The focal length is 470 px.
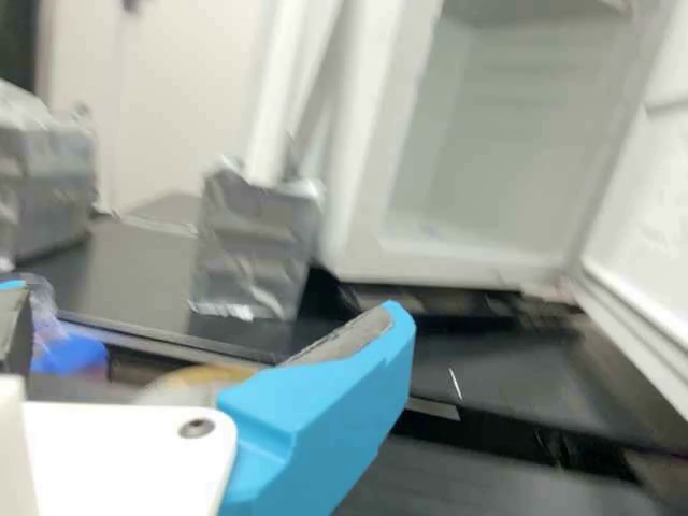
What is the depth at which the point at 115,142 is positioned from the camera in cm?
111.6

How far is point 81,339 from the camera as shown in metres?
0.323

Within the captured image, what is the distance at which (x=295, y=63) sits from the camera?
0.357 meters

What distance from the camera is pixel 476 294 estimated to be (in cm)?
50.1

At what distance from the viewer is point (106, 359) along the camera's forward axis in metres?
0.325

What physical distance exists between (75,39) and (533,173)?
1.035 m

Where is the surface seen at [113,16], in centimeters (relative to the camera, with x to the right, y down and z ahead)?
(-51.6, -53.2, 104.5)

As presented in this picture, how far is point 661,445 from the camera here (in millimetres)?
326

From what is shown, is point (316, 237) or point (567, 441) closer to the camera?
point (567, 441)

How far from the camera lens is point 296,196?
1.215 feet

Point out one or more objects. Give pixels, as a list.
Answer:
- dish (201, 377)

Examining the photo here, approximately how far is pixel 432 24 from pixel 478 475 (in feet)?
1.042

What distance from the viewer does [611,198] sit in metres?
0.495

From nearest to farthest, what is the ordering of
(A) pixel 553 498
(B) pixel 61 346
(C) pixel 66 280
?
(A) pixel 553 498, (B) pixel 61 346, (C) pixel 66 280

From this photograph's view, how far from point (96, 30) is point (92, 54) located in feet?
0.167

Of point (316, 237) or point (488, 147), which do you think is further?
point (488, 147)

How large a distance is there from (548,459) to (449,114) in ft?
1.707

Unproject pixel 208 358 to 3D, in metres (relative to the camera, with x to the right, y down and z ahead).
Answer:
(-0.100, 0.072, 0.337)
